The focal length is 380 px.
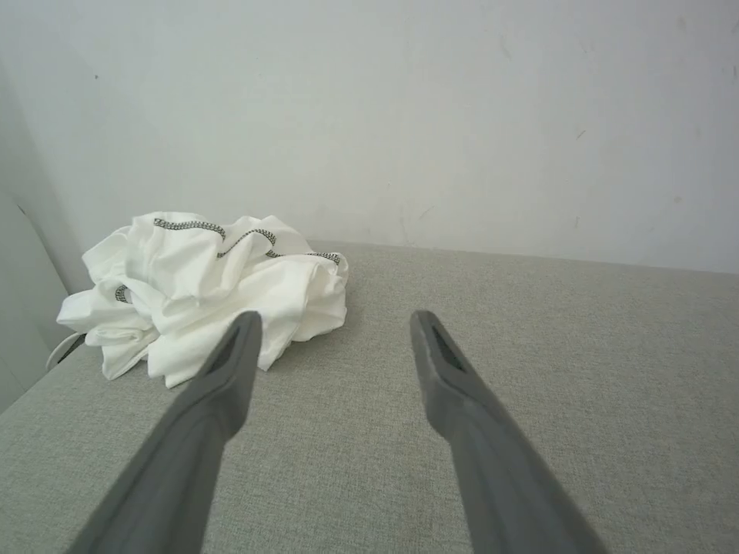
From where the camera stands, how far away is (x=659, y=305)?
0.358m

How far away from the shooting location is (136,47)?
0.612 m

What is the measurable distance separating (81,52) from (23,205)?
421mm

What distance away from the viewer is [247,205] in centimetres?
70.5

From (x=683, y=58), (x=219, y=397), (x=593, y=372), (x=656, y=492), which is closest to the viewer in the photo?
(x=219, y=397)

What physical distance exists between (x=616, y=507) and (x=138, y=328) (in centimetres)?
35.2

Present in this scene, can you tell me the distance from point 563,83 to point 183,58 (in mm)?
580

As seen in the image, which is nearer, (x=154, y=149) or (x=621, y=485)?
(x=621, y=485)

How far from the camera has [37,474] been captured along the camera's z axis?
22.3cm

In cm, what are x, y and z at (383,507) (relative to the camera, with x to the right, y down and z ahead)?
(0.8, 12.6, 19.9)

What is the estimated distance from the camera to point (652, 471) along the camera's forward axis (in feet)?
0.695

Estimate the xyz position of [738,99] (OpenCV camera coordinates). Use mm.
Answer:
(478, -230, 492)

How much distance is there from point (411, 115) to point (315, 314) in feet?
1.362

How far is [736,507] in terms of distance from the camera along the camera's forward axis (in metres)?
0.194

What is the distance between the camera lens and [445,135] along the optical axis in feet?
1.917

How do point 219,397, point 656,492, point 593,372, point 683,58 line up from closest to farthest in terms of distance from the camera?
1. point 219,397
2. point 656,492
3. point 593,372
4. point 683,58

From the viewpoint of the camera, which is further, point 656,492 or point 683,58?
point 683,58

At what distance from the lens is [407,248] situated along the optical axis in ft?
1.586

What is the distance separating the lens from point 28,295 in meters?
0.783

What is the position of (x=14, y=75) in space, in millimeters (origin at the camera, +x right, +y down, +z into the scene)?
(-685, -392, 678)

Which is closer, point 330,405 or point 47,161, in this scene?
point 330,405

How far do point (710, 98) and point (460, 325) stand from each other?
48.8cm

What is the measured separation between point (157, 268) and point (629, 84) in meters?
0.606
